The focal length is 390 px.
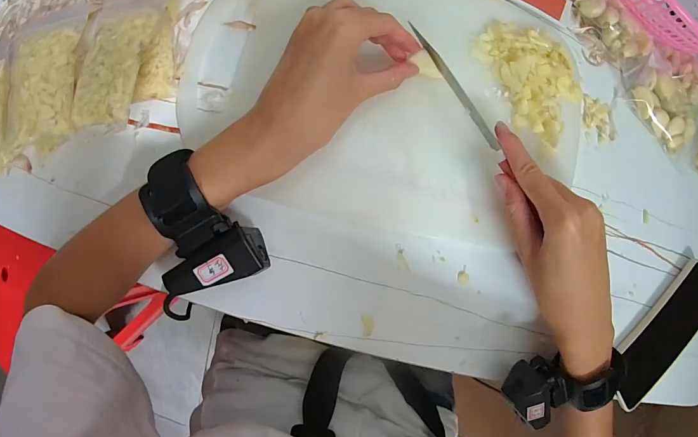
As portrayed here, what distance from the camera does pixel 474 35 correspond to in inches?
10.94

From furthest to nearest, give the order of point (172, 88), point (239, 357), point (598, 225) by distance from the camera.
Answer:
point (239, 357) > point (172, 88) > point (598, 225)

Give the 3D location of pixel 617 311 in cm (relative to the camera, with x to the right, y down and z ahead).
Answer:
(24.9, 8.2, 29.0)

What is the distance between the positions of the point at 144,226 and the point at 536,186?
24.5cm

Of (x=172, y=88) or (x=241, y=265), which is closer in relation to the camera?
(x=241, y=265)

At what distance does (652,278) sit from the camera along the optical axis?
29.1 centimetres

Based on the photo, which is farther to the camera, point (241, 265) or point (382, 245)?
point (382, 245)

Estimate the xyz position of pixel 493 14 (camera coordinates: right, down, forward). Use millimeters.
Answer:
(117, -175, 280)

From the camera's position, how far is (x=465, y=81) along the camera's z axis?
278 mm

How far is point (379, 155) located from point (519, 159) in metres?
0.10

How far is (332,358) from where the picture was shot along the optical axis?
13.98 inches

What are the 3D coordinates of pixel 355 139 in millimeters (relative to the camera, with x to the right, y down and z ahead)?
(4, -57, 276)

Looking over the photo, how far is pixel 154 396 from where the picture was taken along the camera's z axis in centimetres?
100.1

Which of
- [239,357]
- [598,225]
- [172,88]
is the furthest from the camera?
[239,357]

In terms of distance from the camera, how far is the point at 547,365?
25.7cm

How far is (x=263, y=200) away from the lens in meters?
0.27

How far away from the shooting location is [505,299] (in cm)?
28.1

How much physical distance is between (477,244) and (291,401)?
227mm

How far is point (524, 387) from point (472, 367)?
0.05m

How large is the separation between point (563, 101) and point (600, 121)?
50 millimetres

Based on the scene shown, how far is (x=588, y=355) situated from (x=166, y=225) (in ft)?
0.95

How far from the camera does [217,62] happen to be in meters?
0.27
